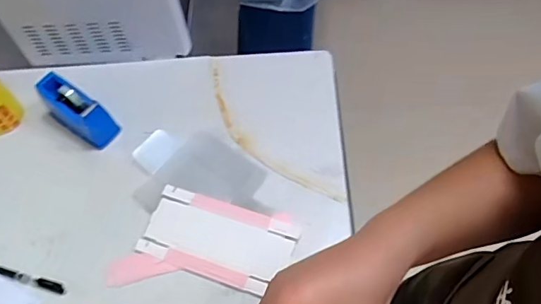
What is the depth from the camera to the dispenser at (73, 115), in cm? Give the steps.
Edges: (37, 82), (114, 139)
Real size across the view ≈ 17.3 cm
Apparent size = sqrt((114 - 37)^2 + (139 - 82)^2) = 96 px
Focal length ≈ 470 px
Distance = focal length * real size / apparent size = 470 * 17.3 / 96 = 84.7 cm
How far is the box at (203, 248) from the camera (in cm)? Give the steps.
Edges: (149, 218), (291, 261)
Real size across the view ≈ 23.8 cm
Apparent size = sqrt((291 - 149)^2 + (261 - 218)^2) = 148 px
Distance = focal length * real size / apparent size = 470 * 23.8 / 148 = 75.6 cm
